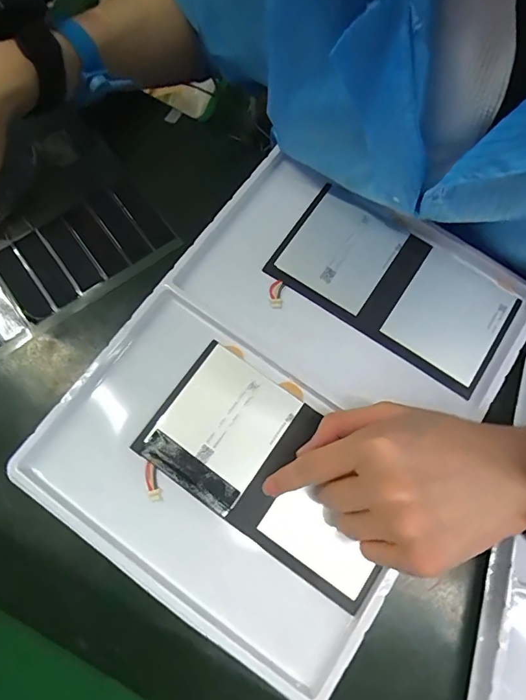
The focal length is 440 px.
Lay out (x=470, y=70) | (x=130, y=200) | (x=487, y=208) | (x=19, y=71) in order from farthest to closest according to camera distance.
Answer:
(x=130, y=200) → (x=19, y=71) → (x=487, y=208) → (x=470, y=70)

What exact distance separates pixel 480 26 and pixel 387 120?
0.058 meters

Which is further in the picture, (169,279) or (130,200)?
(130,200)

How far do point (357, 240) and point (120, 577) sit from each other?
28.8 centimetres

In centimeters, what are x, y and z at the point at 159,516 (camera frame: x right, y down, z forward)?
(-6.6, 10.7, 28.5)

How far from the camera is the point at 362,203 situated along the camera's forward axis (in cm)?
35.0

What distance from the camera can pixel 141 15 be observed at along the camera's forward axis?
1.206 feet

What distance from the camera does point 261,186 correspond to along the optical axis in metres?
0.352

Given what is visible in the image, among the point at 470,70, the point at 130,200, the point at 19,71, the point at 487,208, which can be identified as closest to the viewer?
the point at 470,70

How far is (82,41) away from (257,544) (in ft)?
1.239

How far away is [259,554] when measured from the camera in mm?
283

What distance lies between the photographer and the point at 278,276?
33.4cm

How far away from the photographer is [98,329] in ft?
1.105

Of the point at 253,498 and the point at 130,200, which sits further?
the point at 130,200

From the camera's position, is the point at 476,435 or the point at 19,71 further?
the point at 19,71

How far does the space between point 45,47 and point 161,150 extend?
122 mm

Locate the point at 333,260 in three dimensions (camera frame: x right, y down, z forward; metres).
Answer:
(0.053, -0.068, 0.336)

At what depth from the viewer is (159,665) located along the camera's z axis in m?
0.278

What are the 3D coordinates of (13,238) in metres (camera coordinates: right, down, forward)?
(-0.195, -0.088, 0.349)

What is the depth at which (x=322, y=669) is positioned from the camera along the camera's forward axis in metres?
0.260

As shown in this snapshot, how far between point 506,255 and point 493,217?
60 mm

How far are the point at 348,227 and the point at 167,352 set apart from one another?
0.169m

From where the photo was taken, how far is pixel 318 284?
0.332m
